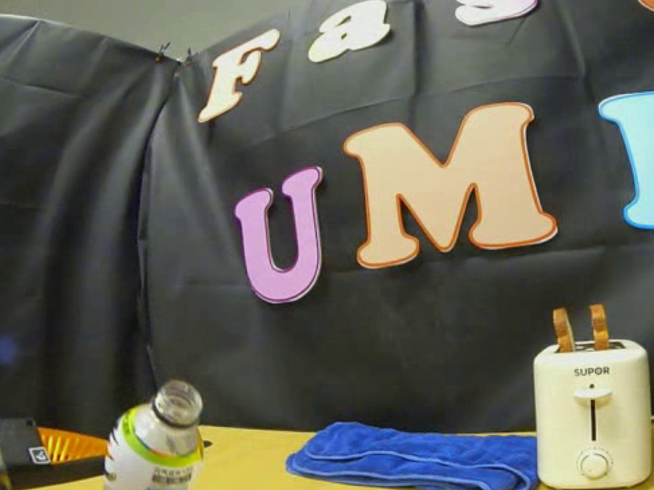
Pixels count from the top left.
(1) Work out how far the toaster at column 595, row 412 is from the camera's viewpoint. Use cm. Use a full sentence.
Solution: In camera coordinates, the toaster at column 595, row 412 has a depth of 31.8 centimeters.
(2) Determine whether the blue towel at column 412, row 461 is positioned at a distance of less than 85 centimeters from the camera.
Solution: Yes
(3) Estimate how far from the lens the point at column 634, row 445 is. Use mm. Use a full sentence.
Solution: Relative to the camera, the point at column 634, row 445 sits at a depth of 288 millimeters.
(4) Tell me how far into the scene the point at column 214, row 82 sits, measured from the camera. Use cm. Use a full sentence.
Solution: The estimated depth of the point at column 214, row 82 from the camera is 144.7 centimeters.
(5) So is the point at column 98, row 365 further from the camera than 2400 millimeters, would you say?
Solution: No
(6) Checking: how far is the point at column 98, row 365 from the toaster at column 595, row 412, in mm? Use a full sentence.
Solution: The direct distance between the point at column 98, row 365 and the toaster at column 595, row 412 works out to 1217 millimeters.
